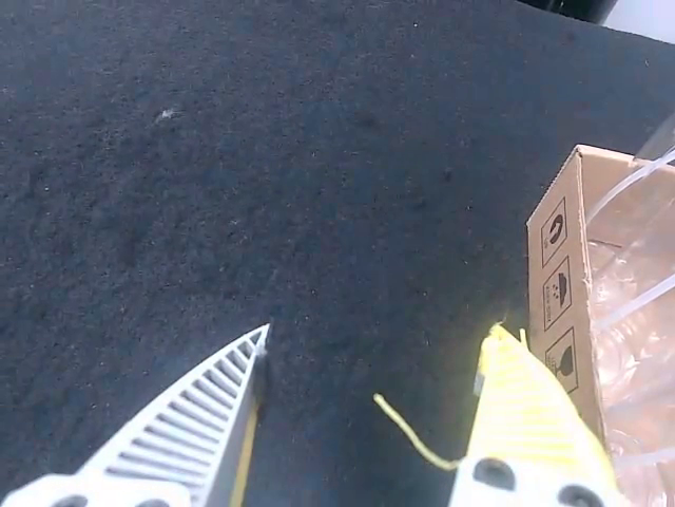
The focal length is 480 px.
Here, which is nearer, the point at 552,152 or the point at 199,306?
the point at 199,306

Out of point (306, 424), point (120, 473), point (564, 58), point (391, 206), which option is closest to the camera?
point (120, 473)

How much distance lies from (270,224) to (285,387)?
8.2cm

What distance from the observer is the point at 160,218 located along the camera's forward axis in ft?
0.754

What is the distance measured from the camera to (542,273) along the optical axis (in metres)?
0.215

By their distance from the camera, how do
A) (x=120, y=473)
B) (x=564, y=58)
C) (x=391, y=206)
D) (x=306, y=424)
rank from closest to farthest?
1. (x=120, y=473)
2. (x=306, y=424)
3. (x=391, y=206)
4. (x=564, y=58)

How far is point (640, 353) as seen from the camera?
213 mm

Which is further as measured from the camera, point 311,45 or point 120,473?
point 311,45

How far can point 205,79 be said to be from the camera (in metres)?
0.288

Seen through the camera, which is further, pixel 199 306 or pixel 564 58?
pixel 564 58

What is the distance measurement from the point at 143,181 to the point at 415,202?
0.139m

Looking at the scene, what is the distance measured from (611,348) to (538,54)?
0.723 feet

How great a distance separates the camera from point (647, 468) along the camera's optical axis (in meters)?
0.184

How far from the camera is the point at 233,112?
275mm

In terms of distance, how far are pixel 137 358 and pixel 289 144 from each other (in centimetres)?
13.9

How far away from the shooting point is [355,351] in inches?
8.03

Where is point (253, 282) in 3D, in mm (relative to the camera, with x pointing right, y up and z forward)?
(-32, -16, 218)

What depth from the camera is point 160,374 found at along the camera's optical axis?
0.619 ft

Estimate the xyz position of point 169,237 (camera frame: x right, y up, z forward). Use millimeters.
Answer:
(-72, 5, 224)

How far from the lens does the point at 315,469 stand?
0.579 ft

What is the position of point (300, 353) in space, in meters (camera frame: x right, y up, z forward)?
(-0.010, -0.045, 0.201)

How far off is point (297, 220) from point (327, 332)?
0.203ft

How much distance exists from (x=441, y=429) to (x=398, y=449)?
0.020 m
